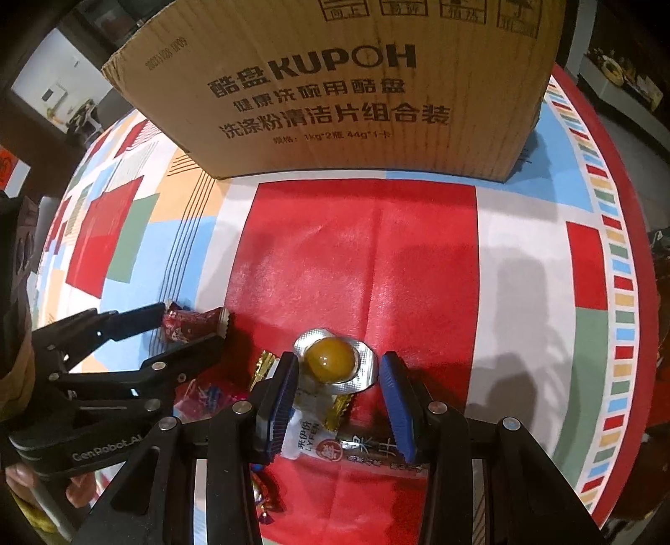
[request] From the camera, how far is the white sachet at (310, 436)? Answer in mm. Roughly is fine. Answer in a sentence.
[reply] The white sachet at (310, 436) lies at roughly 118 millimeters from the camera.
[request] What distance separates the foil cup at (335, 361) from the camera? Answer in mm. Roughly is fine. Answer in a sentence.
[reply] Looking through the camera, the foil cup at (335, 361) is about 127 millimeters away.
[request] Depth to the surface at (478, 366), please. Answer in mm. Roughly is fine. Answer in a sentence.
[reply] The picture puts the surface at (478, 366) at a depth of 121 millimeters.
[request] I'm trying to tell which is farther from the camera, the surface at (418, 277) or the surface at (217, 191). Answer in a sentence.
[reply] Comparing how far the surface at (418, 277) and the surface at (217, 191) are from the camera, the farther is the surface at (217, 191).
